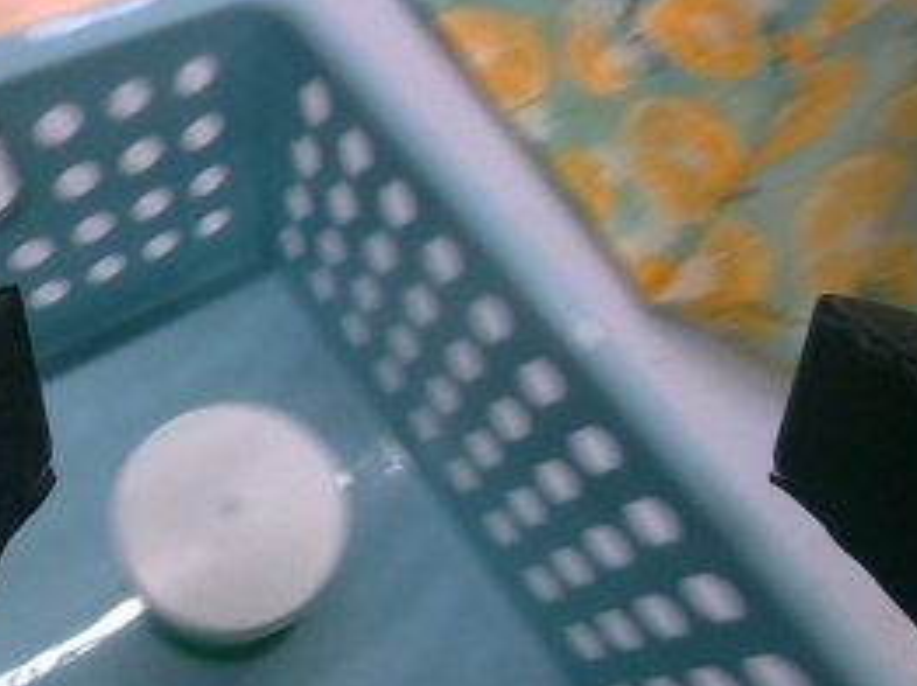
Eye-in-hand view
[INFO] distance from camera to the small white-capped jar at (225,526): 130mm
